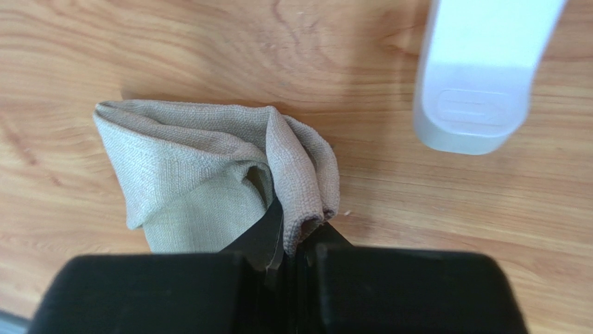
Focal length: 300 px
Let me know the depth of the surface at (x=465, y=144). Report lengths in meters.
0.090

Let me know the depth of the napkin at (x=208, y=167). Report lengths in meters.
0.139

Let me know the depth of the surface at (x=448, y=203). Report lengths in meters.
0.134

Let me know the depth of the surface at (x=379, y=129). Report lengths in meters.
0.125

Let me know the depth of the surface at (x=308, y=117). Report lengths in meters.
0.131

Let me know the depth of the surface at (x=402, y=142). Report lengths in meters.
0.125

